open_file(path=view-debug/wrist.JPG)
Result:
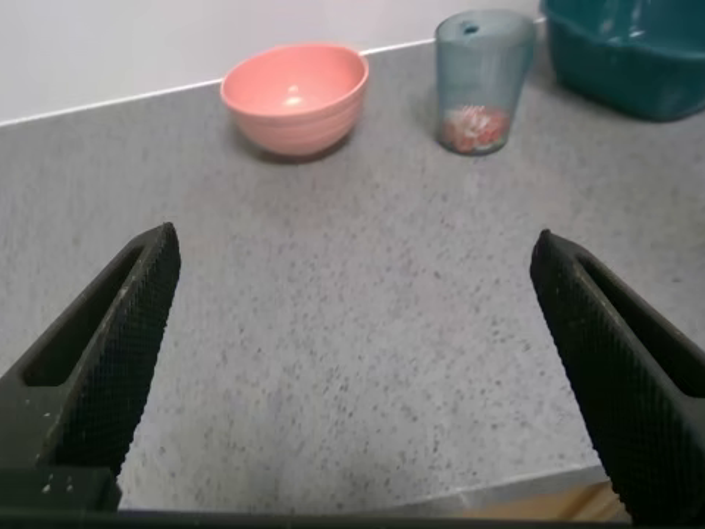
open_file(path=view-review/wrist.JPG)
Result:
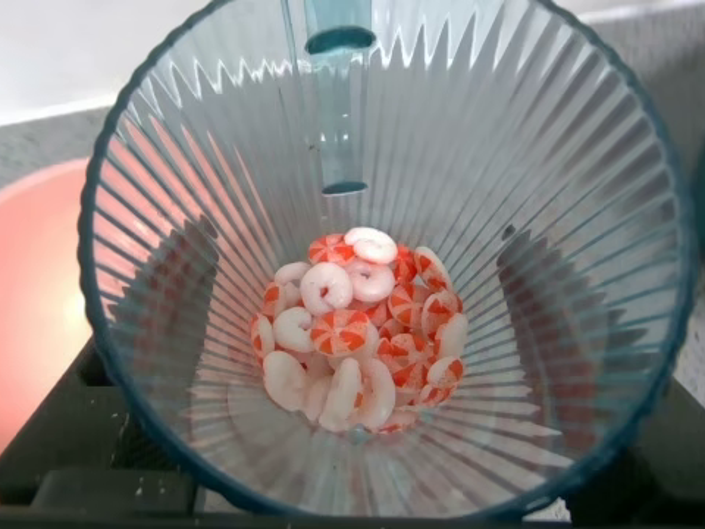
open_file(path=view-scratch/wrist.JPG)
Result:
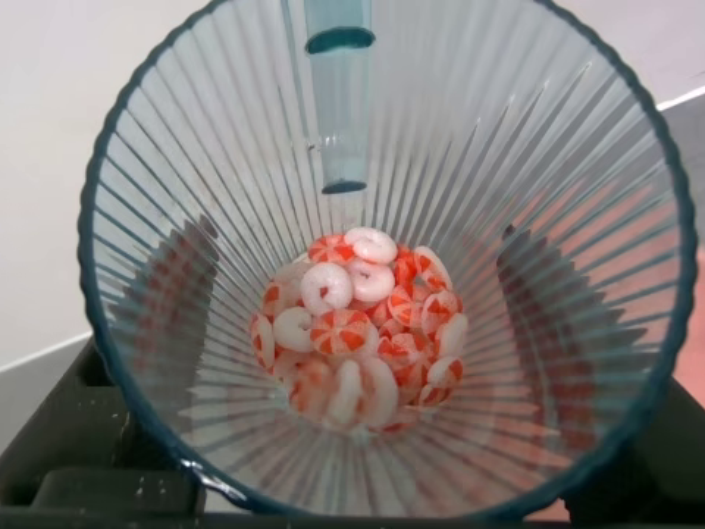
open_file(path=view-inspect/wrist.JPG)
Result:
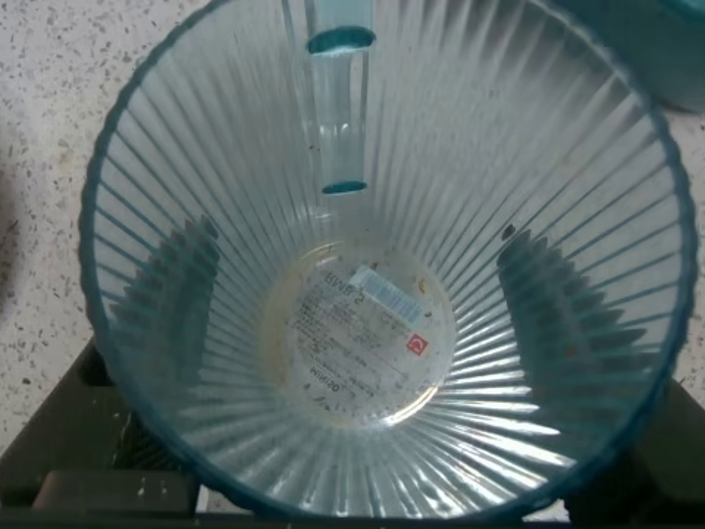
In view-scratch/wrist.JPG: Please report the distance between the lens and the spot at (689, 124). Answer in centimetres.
29.6 cm
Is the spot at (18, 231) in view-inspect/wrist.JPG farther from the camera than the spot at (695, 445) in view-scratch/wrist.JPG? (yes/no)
Yes
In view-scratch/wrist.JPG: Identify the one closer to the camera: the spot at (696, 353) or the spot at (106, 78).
The spot at (696, 353)
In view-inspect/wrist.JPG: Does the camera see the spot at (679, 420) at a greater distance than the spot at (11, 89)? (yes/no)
No
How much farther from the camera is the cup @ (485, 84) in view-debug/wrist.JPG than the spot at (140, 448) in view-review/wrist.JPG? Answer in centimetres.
34.3 cm
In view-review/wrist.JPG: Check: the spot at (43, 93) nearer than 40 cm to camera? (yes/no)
Yes
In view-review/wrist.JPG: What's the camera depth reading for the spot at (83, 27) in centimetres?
26.0 cm
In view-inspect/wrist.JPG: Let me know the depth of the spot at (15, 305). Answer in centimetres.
19.4 cm
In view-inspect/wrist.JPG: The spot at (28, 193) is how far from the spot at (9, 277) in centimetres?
3.9 cm
